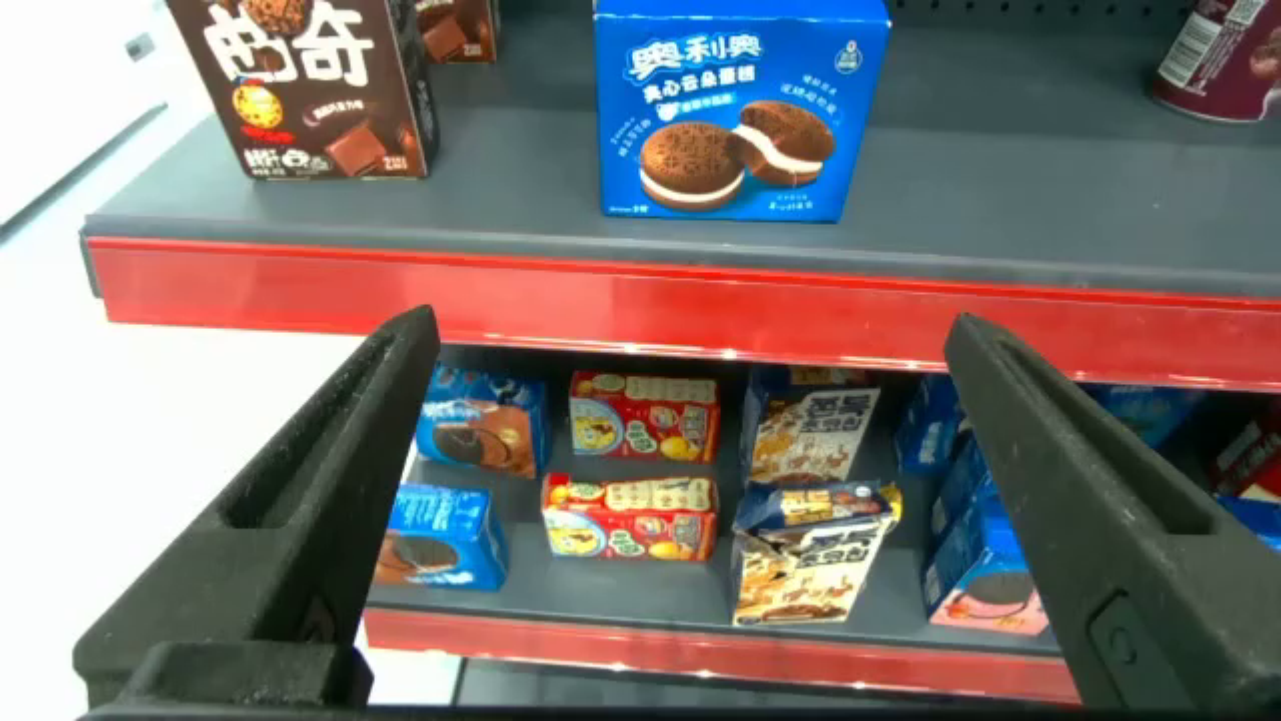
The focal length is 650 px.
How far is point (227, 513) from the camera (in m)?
0.08
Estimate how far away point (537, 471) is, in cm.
62.9
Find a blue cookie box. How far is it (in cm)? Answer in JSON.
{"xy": [739, 111], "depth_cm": 25.0}
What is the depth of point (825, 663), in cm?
54.0
